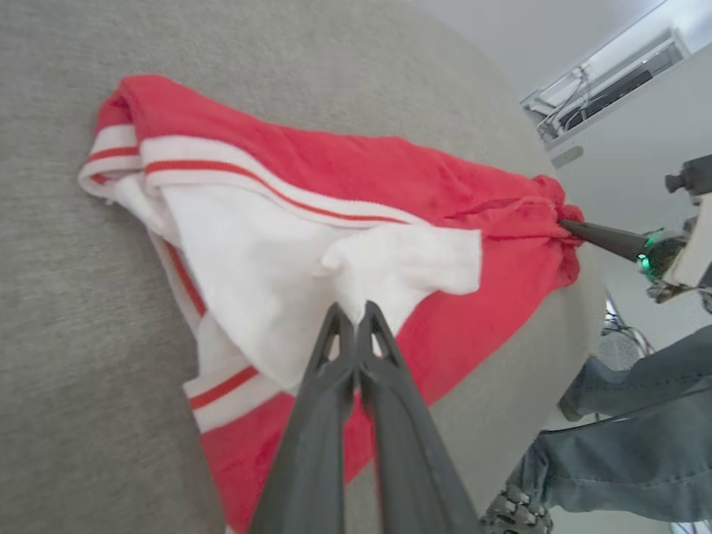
(1) Given the surface at (x=11, y=370) and the surface at (x=87, y=75), return the one farther from the camera.
Solution: the surface at (x=87, y=75)
(2) Report the depth value at the surface at (x=300, y=133).
Solution: 7 in
(3) Tell me the distance from the camera to the surface at (x=5, y=42).
Solution: 5 in
(4) the depth at the surface at (x=104, y=281)?
Solution: 5 in
(5) Quick sanity check: the surface at (x=124, y=480) more than 2 in out from the camera?
Solution: yep
(6) Distance of the surface at (x=47, y=275) from the lens?
Solution: 5 in
